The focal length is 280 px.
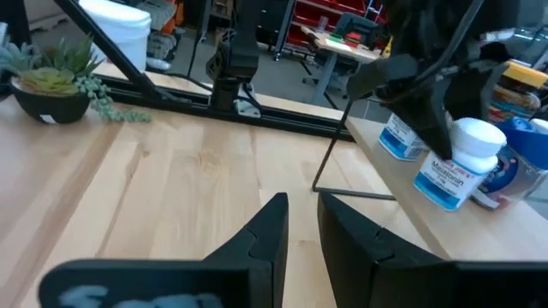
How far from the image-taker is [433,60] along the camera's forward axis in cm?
24.6

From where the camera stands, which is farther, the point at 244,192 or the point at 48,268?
the point at 244,192

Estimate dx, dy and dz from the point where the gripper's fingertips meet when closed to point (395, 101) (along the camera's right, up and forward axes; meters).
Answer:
(0.097, 0.067, 0.140)

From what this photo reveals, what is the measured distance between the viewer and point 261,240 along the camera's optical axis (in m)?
0.067

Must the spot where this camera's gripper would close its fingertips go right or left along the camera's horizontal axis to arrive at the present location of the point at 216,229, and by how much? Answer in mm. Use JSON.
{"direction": "left", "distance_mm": 87}

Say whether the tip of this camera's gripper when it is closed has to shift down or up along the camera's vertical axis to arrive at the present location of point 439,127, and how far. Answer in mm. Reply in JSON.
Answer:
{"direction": "up", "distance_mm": 44}

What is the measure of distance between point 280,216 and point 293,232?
32.6cm

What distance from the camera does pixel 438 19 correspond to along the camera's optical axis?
249 millimetres

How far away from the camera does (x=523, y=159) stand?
27.2 centimetres

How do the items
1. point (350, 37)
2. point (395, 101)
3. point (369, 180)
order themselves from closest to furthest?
point (395, 101)
point (369, 180)
point (350, 37)

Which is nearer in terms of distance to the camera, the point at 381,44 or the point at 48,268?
the point at 48,268

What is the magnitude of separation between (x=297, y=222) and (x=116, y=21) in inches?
79.83

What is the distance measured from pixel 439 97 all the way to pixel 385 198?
0.316 m

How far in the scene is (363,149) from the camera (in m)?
0.361

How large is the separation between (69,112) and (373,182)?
0.552m

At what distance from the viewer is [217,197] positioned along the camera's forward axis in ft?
1.339

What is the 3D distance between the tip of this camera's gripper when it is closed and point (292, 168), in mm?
417

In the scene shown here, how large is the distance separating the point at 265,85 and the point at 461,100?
302.0cm

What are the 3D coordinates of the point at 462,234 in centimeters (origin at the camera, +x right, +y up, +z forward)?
(17.4, -7.4, 25.5)

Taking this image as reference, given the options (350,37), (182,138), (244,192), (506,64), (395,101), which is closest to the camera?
(395,101)

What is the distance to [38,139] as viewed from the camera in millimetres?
401

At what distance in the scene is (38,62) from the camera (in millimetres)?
414

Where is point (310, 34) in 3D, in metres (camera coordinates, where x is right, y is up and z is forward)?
(0.317, 1.089, 2.490)

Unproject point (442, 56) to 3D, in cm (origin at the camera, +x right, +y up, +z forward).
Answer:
(13.7, 8.2, 22.6)

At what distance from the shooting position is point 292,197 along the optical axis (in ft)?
1.492

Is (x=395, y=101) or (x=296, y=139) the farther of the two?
(x=296, y=139)

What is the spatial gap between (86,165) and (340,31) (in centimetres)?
298.5
